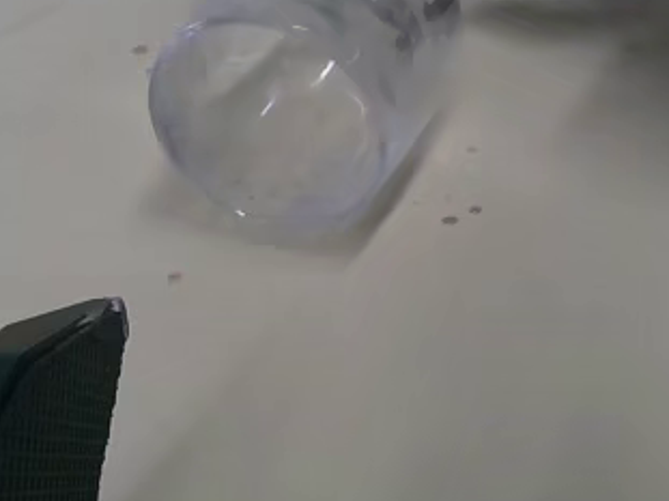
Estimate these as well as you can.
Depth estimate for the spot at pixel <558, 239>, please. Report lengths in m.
I'd say 0.21 m.
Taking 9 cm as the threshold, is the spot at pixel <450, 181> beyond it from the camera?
Yes
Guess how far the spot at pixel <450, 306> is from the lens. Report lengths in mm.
191 mm, roughly.
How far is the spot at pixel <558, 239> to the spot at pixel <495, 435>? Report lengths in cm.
About 6 cm.
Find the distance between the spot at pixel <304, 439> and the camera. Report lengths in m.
The depth is 0.17 m.
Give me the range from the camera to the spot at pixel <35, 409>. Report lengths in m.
Around 0.08 m.
